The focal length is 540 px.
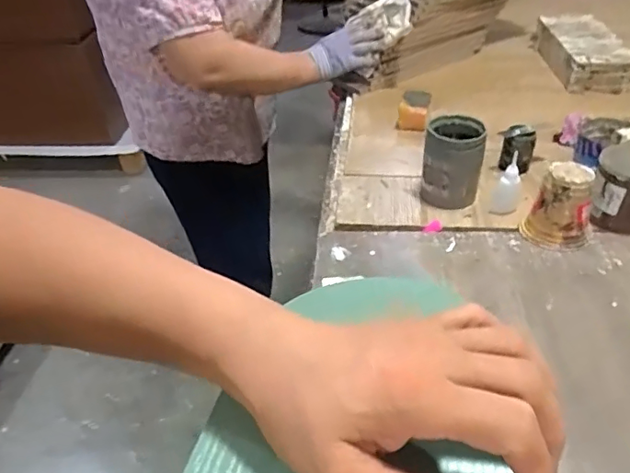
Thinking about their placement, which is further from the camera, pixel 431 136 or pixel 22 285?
pixel 431 136

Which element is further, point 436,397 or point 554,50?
point 554,50

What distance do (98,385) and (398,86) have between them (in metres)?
1.235

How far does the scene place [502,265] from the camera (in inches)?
26.77

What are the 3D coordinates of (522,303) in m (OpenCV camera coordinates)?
(0.245, 0.078, 0.616)

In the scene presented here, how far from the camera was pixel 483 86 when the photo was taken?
116.6cm

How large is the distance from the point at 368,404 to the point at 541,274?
21.08 inches

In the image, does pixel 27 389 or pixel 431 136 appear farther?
pixel 27 389

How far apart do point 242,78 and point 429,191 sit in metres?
0.428

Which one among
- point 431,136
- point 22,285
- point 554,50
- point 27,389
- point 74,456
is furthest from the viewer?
point 27,389

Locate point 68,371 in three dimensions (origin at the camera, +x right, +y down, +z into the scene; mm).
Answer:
(-746, 415, 1702)

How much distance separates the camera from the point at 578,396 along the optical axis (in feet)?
1.685

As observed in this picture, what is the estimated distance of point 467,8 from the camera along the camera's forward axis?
1.226 meters

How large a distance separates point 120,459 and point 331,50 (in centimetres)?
118.2

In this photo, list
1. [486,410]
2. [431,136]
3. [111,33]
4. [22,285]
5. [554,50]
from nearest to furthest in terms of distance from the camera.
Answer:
[486,410]
[22,285]
[431,136]
[111,33]
[554,50]

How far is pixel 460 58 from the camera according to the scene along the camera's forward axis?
1.287 meters

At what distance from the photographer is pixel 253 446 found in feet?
0.779

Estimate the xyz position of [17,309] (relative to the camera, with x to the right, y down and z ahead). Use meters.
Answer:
(-0.149, 0.038, 0.285)

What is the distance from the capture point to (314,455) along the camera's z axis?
0.651 feet

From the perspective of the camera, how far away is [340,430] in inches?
7.78

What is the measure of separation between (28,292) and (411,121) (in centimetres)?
80.5

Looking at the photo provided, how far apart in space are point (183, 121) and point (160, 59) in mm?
131

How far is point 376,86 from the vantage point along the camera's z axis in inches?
44.97
